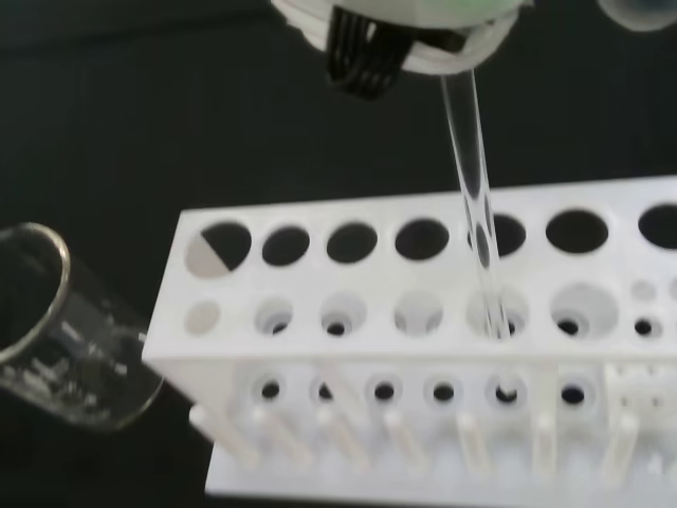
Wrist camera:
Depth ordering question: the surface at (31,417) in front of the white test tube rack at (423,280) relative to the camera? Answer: nope
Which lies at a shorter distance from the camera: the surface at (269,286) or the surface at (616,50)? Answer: the surface at (269,286)
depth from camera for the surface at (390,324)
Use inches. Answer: 9.3 inches
